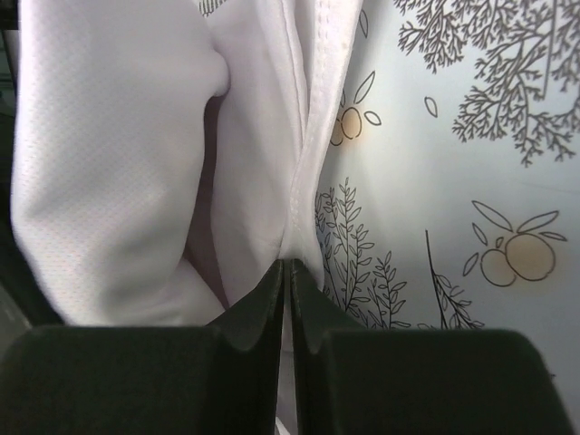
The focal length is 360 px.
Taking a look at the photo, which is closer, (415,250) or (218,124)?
(415,250)

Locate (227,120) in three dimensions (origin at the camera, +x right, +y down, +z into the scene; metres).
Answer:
(-0.026, -0.042, 0.148)

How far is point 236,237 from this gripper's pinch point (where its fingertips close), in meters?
0.026

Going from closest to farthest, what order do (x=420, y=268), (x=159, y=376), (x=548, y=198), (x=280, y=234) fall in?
(x=159, y=376) < (x=548, y=198) < (x=420, y=268) < (x=280, y=234)

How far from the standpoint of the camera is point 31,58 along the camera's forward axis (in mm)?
73

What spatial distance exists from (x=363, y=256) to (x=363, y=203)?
0.059 feet

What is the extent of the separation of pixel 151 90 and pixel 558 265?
104mm

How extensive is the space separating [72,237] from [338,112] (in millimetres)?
84

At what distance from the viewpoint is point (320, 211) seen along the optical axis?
0.132 m

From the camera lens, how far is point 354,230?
0.118m

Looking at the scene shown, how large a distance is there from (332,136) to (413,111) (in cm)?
3.3

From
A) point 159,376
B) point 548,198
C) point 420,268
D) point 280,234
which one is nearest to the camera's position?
point 159,376

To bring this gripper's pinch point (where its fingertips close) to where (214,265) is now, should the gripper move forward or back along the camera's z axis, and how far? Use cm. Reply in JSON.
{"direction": "forward", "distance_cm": 1.8}

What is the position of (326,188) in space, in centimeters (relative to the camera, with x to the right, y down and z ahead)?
(1.3, -1.2, 12.6)

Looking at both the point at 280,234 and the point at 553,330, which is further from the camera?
the point at 280,234

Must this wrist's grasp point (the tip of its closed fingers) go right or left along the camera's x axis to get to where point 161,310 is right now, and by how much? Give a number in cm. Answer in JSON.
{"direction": "left", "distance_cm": 3.9}

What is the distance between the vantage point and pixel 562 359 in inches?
2.87

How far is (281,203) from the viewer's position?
5.19 inches

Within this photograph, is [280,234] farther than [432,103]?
Yes

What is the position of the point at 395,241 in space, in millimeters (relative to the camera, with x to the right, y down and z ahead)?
(31, 6, 105)

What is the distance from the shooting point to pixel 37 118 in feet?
0.247

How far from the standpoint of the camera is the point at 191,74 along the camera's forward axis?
11.3cm

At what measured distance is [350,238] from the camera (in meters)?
0.121

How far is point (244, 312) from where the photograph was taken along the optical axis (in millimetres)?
91

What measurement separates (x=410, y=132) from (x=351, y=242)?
0.140ft

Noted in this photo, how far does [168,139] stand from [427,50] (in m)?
0.072

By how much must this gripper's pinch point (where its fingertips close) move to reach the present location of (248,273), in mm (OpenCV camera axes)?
(-17, 3, 4)
